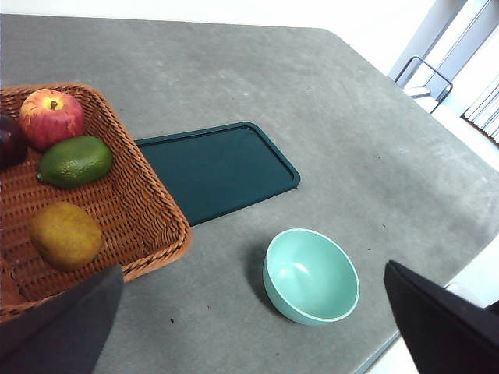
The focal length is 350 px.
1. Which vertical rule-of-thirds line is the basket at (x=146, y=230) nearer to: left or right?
left
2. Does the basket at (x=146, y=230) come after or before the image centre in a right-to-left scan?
after
